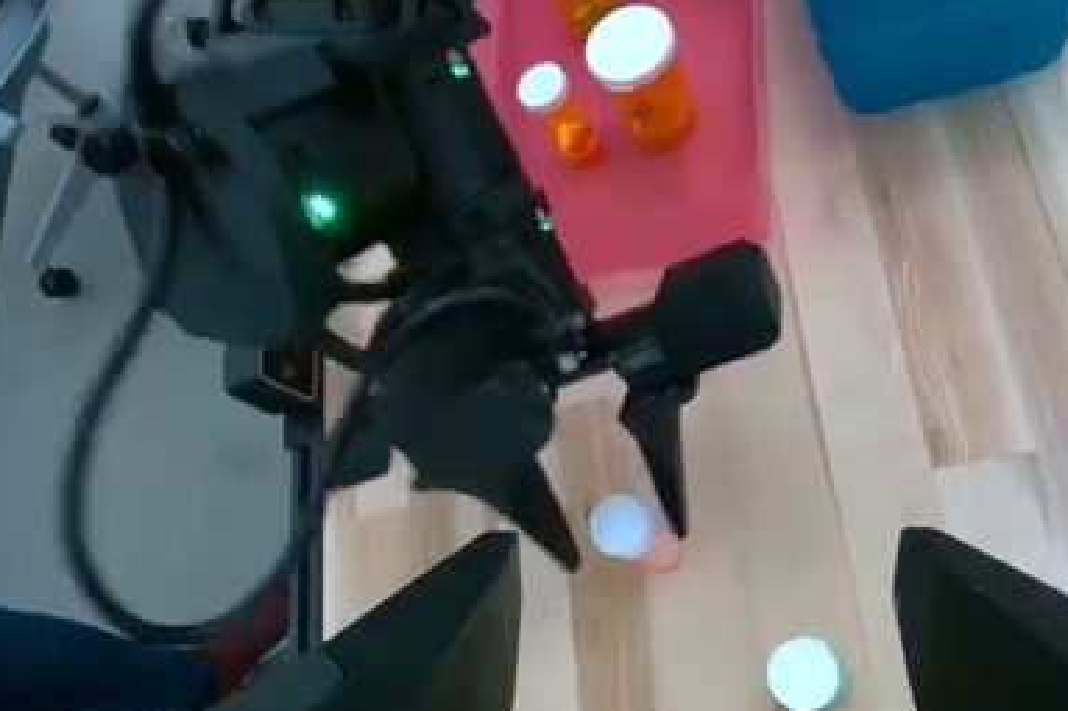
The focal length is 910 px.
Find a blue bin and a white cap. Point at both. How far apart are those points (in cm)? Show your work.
Blue bin: at (996, 4), depth: about 39.7 cm
White cap: at (631, 43), depth: about 45.2 cm
Difference across the image: about 16.1 cm
Depth difference = 45.2 - 39.7 = 5.5 cm
Straight-line distance = sqrt(difference across the image^2 + depth difference^2) = sqrt(16.1^2 + 5.5^2) = 17.0 cm
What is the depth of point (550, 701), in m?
0.429
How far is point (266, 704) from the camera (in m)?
0.066
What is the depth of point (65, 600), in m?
1.650
